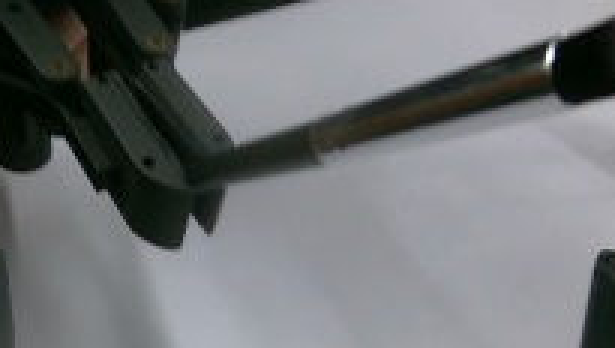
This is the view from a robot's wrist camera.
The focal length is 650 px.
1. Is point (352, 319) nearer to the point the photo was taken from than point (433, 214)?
yes
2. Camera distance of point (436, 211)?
roughly 11.6 inches
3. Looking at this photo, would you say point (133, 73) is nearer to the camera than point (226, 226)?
yes
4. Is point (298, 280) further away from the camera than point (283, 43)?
no
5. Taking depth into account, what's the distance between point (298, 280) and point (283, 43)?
roughly 9.0 inches
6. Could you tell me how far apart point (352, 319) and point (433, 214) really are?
roughly 2.7 inches
